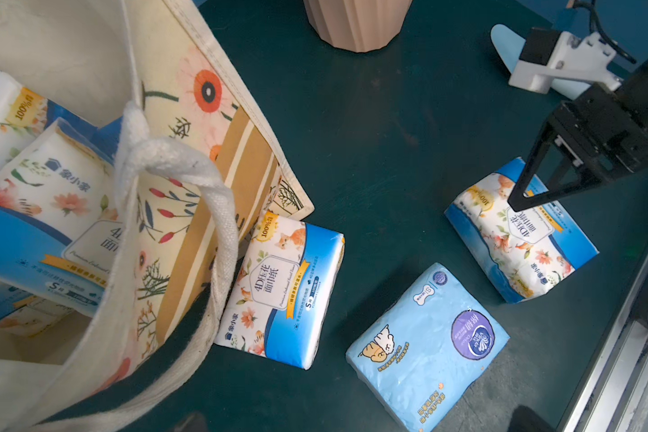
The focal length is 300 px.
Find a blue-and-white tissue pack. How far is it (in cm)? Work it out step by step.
Pixel: (428, 348)
Opposite edges: (379, 399), (477, 301)
Apparent size = sqrt((477 - 379)**2 + (399 - 301)**2) = 139 px
Actual size ~ 13.1 cm
Distance = focal length * actual size / apparent size = 300 * 13.1 / 139 = 28.3 cm
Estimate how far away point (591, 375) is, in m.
0.354
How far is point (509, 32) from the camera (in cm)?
47.8
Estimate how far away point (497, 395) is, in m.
0.340
